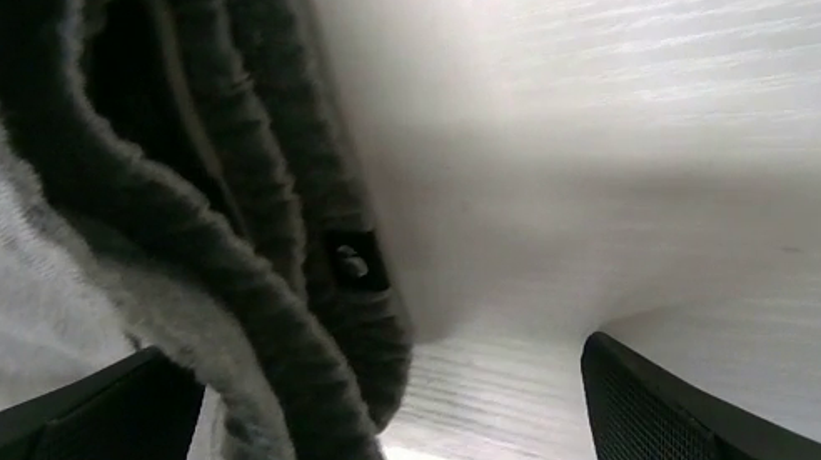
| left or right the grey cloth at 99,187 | Left |
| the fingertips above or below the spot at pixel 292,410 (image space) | Above |
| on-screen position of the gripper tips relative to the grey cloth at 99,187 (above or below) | Below |
